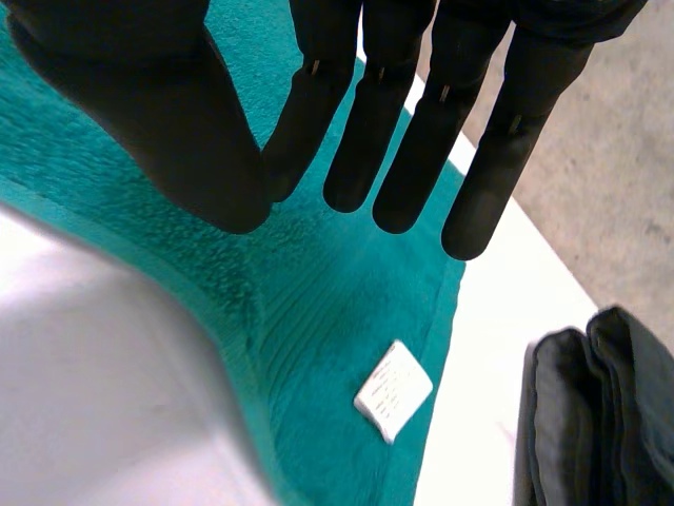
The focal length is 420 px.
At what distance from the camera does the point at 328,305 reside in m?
0.20

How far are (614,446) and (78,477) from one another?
0.24 meters

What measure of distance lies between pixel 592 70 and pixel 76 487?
1.980 feet

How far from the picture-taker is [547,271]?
47.4 centimetres

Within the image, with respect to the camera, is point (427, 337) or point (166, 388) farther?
point (427, 337)

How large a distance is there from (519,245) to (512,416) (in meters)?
0.25

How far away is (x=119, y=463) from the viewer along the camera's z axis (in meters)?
0.11

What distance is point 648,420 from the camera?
19.5 cm

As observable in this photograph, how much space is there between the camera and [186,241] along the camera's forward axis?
0.17 metres

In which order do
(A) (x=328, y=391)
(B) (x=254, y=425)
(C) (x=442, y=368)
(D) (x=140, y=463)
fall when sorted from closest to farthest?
1. (D) (x=140, y=463)
2. (B) (x=254, y=425)
3. (A) (x=328, y=391)
4. (C) (x=442, y=368)

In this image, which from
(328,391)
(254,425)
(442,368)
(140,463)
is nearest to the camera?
(140,463)

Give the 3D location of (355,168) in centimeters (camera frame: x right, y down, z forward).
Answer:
(0.7, -2.7, 13.8)

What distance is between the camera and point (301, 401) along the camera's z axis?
16.4 centimetres

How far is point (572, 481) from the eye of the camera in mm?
219

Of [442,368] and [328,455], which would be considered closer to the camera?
[328,455]

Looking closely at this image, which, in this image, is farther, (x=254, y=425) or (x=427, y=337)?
(x=427, y=337)

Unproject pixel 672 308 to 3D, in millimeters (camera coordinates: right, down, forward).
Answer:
(408, 71, 495)

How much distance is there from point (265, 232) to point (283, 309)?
39mm

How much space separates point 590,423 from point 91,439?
0.27m

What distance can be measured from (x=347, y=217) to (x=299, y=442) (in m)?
0.13

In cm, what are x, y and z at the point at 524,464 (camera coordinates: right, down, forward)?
(10.6, 11.9, 22.8)

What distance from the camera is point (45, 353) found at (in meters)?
0.12

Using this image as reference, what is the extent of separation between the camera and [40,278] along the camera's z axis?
0.13 meters
